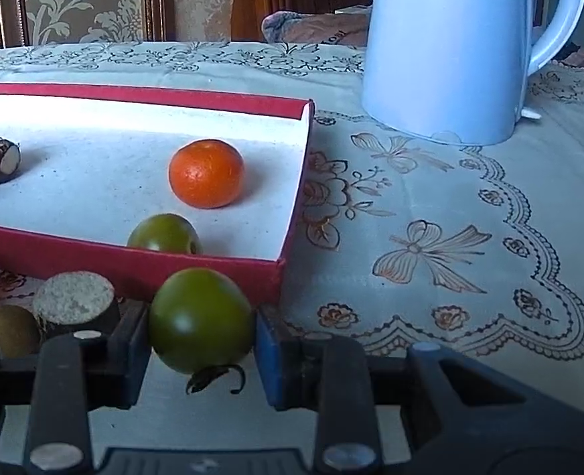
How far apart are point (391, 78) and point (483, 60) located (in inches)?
3.21

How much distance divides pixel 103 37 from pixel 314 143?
2.757ft

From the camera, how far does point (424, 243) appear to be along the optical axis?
27.0 cm

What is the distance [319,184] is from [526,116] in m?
0.25

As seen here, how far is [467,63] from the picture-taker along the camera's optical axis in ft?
1.21

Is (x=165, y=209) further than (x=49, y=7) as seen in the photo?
No

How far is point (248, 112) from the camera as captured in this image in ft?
1.16

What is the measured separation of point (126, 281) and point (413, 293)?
0.437 ft

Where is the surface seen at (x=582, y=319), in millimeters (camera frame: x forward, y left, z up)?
(222, -150, -44)

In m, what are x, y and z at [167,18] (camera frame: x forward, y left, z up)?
(1.091, 0.289, 0.526)

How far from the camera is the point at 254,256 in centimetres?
25.1

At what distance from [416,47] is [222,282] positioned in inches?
12.42

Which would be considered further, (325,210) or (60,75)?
(60,75)

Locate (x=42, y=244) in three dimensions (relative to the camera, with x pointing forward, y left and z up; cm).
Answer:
(19.8, 10.7, -0.4)

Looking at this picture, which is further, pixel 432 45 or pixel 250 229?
pixel 432 45

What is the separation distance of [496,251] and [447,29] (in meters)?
0.19

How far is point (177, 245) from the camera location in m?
0.21

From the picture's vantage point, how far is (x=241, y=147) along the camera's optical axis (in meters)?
0.35

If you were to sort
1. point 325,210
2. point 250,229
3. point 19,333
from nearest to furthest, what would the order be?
1. point 19,333
2. point 250,229
3. point 325,210

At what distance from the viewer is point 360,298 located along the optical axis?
0.755ft

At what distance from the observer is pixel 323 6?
1.29 m

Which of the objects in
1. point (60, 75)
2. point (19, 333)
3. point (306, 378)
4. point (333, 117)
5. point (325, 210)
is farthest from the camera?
point (60, 75)

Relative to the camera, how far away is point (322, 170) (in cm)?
33.2
